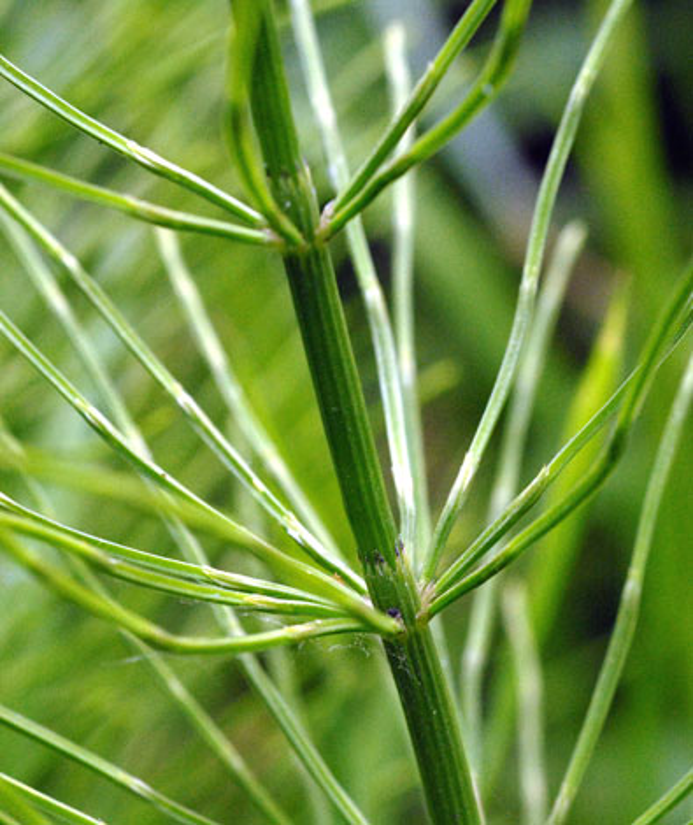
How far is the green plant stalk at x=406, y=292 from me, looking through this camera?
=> 16.0 cm
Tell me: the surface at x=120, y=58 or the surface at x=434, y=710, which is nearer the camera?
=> the surface at x=434, y=710
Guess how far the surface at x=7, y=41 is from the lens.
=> 20.7 cm
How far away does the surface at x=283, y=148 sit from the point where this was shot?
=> 12.3 cm
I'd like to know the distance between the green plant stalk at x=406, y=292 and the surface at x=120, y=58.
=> 4.5 cm
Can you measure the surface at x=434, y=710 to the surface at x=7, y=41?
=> 11.1 cm
